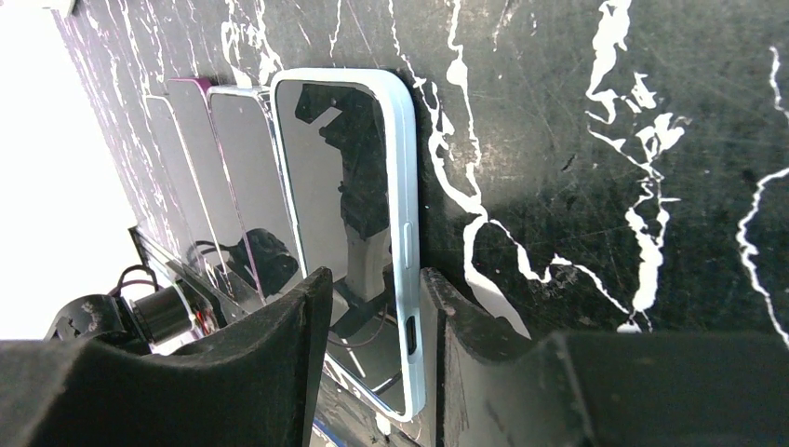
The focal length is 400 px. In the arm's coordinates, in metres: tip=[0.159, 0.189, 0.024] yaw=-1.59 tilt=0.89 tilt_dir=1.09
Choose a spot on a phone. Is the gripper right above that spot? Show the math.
Phone: pixel (327, 168)
Spot straight below the gripper: (380, 271)
Offset right in the picture ≈ -0.031 m
Offset up in the picture ≈ 0.032 m
Picture right, in the arm's axes = (cos(yaw), sin(yaw)) = (cos(-1.59), sin(-1.59)) = (-0.019, -1.000)
Picture up, in the arm's axes = (-sin(yaw), cos(yaw)) = (1.000, -0.019)
Move = offset right × picture right + offset up × picture up = -0.031 × (-0.019, -1.000) + 0.032 × (1.000, -0.019) = (0.033, 0.030) m
New position = tip + move = (0.159, 0.189) + (0.033, 0.030) = (0.192, 0.219) m
Distance to move = √(0.033² + 0.030²) = 0.045 m
Lined up (within 0.02 m)? 0.045 ≥ 0.02, so no
